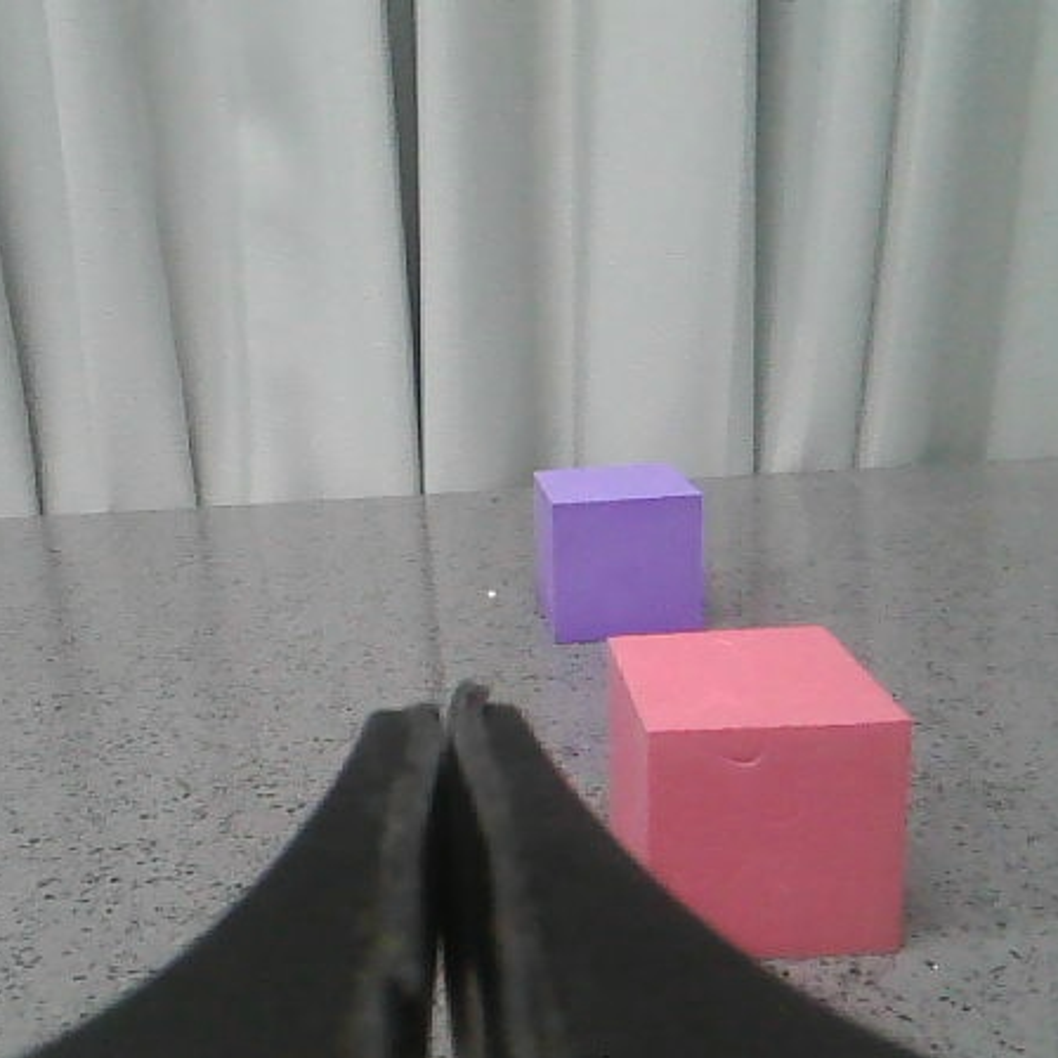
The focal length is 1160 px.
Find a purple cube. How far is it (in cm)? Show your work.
Location: (615, 525)
Endpoints: (538, 555), (701, 549)
Apparent size = sqrt((701 - 538)^2 + (555 - 549)^2) = 163 px
Physical size: about 6.5 cm
Depth = focal length * physical size / apparent size = 1160 * 6.5 / 163 = 46.3 cm
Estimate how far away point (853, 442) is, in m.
0.738
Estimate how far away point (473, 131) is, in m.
0.677
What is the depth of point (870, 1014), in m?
0.259
